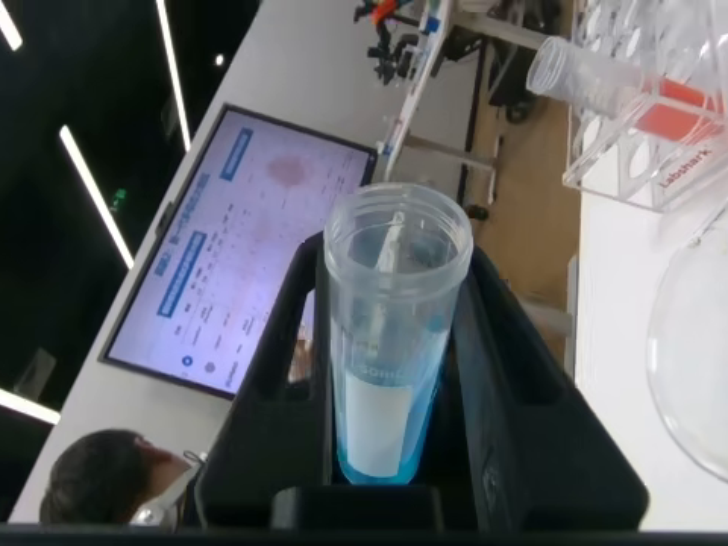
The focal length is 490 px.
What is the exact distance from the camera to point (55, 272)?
172.39 inches

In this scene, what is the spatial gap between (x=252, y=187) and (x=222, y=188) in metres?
0.197

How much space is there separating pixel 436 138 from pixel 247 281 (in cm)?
216.2

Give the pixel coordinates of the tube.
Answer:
(393, 349)

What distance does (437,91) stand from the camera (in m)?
4.389

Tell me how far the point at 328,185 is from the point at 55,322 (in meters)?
3.156

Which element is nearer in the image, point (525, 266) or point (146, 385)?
point (525, 266)

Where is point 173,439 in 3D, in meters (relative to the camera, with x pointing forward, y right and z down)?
(2.789, -1.103, 0.962)

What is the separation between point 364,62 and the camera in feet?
13.260

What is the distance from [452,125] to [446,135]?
5.37 inches

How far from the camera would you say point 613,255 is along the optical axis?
0.374 metres

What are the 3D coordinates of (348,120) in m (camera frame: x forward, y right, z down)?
(3.816, -0.127, -1.189)

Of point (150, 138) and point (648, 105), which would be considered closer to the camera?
point (648, 105)

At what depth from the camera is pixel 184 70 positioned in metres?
5.093

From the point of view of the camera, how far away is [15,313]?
4113 mm

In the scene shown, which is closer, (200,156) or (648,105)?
(648,105)

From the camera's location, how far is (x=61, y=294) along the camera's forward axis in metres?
4.515

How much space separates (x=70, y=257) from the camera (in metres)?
4.496
